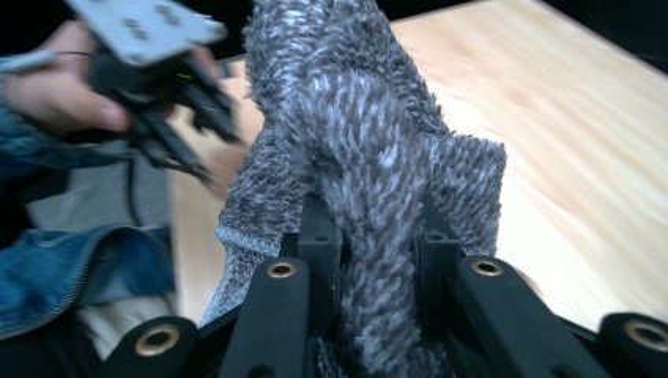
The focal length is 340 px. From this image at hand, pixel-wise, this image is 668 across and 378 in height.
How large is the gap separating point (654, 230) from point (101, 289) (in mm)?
521

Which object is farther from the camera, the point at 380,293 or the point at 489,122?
the point at 489,122

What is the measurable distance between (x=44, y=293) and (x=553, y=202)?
47.0 cm

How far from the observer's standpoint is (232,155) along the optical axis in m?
0.384

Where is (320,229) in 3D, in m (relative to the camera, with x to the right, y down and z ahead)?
(-0.003, 0.010, 0.083)

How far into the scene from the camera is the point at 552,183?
0.335 meters

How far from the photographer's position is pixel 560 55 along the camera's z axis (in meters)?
0.460

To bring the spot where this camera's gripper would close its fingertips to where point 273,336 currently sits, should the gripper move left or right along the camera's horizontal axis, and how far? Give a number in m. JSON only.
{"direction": "left", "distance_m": 0.018}

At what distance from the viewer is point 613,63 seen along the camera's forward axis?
1.457 feet

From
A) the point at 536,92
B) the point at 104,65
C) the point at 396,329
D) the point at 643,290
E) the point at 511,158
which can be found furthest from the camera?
the point at 536,92

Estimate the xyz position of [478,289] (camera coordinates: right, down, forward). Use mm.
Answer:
(27, 19, 64)

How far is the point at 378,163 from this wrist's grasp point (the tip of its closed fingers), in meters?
0.029

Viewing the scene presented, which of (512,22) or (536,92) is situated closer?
(536,92)

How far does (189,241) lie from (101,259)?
0.104m

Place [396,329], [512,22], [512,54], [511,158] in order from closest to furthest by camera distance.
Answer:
1. [396,329]
2. [511,158]
3. [512,54]
4. [512,22]

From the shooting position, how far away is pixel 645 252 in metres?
0.287

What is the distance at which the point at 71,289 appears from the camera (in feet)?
0.998

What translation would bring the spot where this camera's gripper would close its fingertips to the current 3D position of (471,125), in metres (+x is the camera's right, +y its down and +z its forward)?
(0.150, -0.079, 0.279)

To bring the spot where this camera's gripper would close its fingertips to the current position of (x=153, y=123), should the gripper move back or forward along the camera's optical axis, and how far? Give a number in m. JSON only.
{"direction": "forward", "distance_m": 0.119}

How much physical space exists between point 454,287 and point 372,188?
2.9 centimetres

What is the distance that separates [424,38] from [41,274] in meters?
0.534

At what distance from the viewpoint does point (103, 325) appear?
0.323m

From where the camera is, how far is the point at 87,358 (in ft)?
0.973

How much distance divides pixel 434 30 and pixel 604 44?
23.0 centimetres

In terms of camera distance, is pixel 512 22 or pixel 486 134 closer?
pixel 486 134

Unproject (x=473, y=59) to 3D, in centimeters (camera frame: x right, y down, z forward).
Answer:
(19.2, -17.8, 46.7)

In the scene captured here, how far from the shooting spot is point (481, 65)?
458 mm
